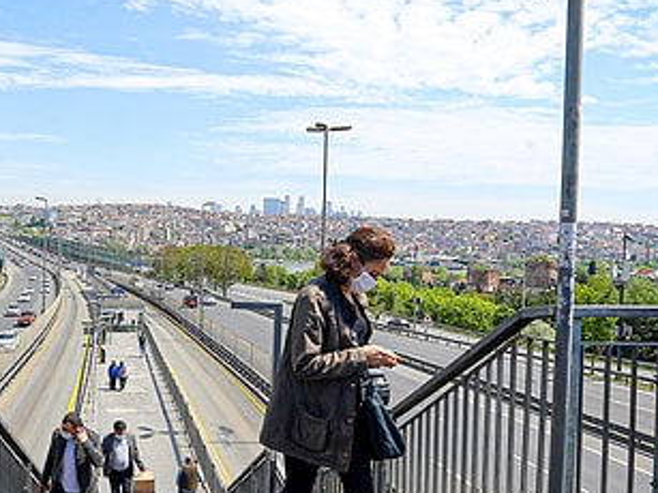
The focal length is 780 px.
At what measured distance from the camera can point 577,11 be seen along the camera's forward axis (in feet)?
13.8

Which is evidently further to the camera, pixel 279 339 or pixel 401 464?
pixel 279 339

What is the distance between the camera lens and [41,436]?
28.6 metres

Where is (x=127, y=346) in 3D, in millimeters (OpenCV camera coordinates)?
(-16549, 8200, 62256)

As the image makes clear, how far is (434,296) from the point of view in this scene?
82.6 m

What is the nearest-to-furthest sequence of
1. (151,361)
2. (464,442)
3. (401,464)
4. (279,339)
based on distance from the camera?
(464,442) < (401,464) < (279,339) < (151,361)

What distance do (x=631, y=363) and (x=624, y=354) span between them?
0.48 feet

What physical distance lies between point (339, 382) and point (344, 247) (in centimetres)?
59

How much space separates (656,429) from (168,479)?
2281cm

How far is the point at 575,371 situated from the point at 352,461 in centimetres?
148

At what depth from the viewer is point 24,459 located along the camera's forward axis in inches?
326

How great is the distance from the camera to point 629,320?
4.58m

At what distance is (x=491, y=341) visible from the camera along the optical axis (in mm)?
4698

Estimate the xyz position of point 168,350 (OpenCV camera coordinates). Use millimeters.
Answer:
(-12354, 7975, 58554)

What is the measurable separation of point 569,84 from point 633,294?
50.1 metres

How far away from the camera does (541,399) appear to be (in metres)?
4.47

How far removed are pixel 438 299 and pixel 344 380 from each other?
77706 mm

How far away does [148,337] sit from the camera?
2366 inches

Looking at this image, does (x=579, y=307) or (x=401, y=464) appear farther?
(x=401, y=464)

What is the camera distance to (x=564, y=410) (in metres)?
4.28

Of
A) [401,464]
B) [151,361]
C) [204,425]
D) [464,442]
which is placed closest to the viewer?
[464,442]

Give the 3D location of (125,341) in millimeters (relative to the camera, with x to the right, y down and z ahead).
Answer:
(-17505, 8214, 65138)

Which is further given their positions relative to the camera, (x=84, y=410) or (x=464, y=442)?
(x=84, y=410)
